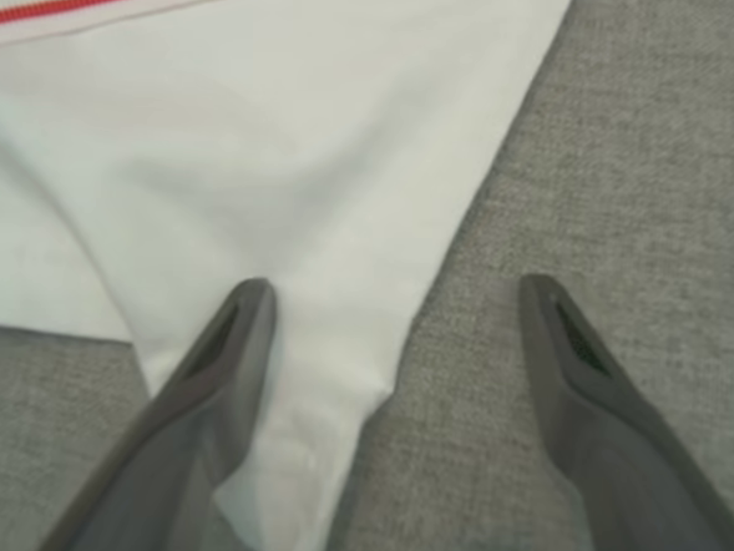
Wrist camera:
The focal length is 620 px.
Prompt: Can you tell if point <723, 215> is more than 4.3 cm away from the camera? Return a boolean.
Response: true

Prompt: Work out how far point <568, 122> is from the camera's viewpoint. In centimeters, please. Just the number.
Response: 10.5

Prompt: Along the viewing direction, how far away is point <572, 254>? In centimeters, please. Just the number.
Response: 9.9

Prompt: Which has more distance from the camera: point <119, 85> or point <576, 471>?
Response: point <119, 85>

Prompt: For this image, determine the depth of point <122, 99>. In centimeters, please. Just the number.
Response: 11.0

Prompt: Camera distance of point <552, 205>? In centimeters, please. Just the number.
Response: 10.1

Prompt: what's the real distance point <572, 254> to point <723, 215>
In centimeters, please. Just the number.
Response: 2.5

